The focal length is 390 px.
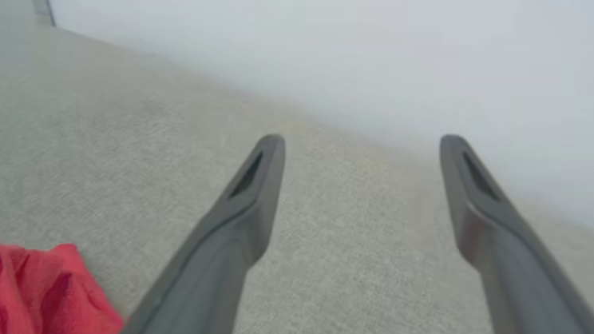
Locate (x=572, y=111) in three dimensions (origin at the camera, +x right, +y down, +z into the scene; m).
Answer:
(0.355, -0.069, 0.457)

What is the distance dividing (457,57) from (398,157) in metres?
0.179

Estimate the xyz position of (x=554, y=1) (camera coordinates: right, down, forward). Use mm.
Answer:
(303, -195, 407)

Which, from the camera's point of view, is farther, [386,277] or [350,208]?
[350,208]

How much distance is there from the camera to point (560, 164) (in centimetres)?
49.9

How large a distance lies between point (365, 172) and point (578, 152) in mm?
312

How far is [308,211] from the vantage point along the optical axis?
0.356m

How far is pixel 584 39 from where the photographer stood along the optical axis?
410mm

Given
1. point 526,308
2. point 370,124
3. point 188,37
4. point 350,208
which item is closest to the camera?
point 526,308

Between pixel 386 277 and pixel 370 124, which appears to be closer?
pixel 386 277

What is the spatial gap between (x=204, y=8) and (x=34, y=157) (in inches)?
16.18

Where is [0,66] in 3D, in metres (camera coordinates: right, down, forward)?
(-0.370, -0.127, 0.526)

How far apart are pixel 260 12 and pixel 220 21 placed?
8.9 cm

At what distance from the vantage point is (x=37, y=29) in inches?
25.39

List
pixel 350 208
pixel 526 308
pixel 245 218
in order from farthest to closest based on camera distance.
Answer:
pixel 350 208 > pixel 245 218 > pixel 526 308

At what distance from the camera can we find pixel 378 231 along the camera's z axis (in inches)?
13.54

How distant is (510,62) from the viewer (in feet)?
1.533

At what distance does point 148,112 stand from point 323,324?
0.313 m

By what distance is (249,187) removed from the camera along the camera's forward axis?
0.092 m

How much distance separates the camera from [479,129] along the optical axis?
53.5cm

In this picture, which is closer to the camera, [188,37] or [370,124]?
[370,124]

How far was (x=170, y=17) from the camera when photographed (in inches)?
29.41
